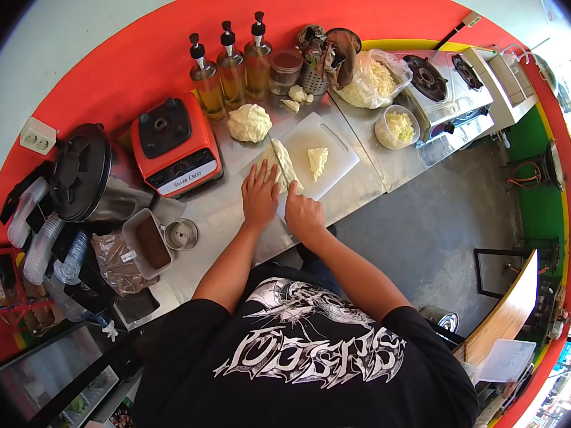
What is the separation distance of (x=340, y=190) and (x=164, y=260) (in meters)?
0.56

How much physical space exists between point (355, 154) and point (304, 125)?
0.18 m

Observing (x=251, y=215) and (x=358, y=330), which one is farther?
(x=251, y=215)

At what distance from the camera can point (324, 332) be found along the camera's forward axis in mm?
269

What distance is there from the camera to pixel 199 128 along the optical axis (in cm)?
44.5

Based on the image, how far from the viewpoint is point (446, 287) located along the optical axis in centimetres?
144.6

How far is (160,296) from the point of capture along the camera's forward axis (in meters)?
0.56

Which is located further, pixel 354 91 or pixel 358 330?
pixel 354 91

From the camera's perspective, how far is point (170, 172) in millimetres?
452

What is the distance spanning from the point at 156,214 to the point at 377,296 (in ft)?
2.04

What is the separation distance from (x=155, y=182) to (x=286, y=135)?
1.268 ft

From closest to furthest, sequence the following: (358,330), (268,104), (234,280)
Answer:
1. (358,330)
2. (234,280)
3. (268,104)

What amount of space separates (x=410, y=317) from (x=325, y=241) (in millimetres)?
231

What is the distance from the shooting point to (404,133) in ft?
1.92

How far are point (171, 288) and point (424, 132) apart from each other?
3.185 ft

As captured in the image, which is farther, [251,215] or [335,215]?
[335,215]

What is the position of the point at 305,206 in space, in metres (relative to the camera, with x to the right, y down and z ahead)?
(0.044, -0.018, 0.493)

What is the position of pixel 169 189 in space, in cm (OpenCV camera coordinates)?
(-29.6, -6.4, 49.9)

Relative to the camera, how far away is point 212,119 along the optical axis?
23.39 inches

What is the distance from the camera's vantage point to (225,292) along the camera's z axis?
1.265ft

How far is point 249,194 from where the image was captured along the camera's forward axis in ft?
1.88

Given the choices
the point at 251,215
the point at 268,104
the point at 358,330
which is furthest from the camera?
the point at 268,104

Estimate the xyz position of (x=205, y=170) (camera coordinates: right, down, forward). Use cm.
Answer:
(-19.9, -10.9, 51.4)
